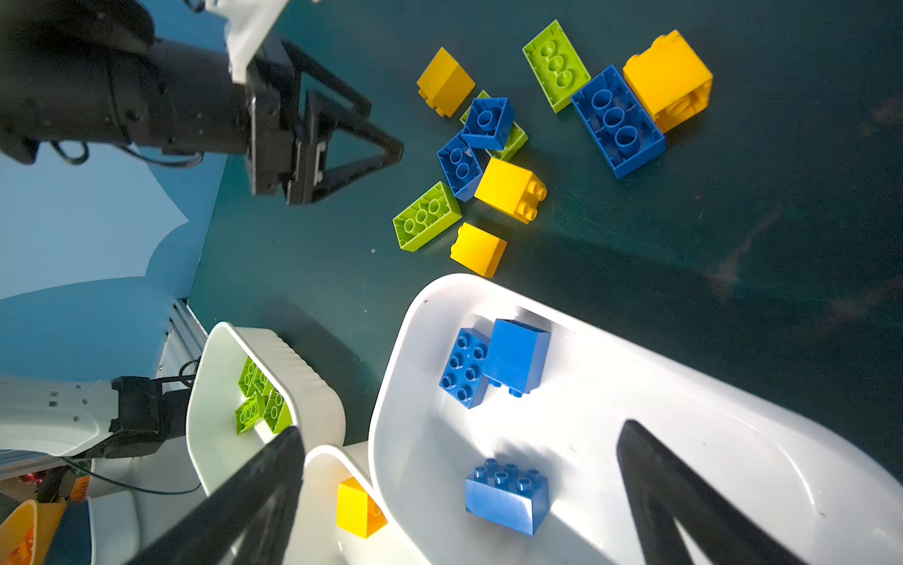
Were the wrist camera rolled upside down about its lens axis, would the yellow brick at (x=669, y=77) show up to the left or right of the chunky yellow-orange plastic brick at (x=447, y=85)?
Left.
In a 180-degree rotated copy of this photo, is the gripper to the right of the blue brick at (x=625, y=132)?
Yes.
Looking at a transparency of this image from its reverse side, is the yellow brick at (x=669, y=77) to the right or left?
Left.
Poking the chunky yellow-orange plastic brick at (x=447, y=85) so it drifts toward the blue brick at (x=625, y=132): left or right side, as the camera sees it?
Left.
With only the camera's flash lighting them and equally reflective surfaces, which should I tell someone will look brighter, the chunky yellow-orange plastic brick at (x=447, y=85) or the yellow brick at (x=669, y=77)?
The yellow brick.
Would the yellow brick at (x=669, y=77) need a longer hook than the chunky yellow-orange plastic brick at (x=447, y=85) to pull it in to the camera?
No.
